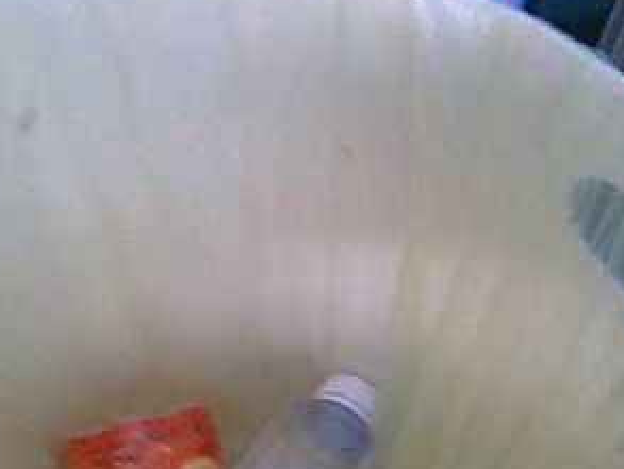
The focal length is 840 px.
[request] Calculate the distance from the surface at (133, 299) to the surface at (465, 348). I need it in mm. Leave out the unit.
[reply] 125
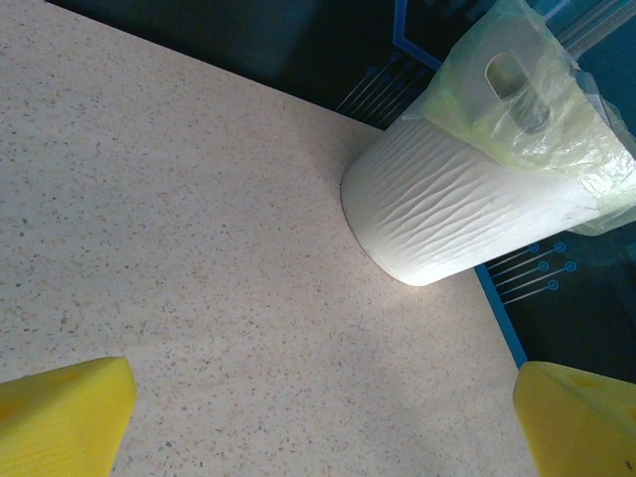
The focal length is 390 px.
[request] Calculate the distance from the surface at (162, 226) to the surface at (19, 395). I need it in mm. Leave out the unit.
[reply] 308
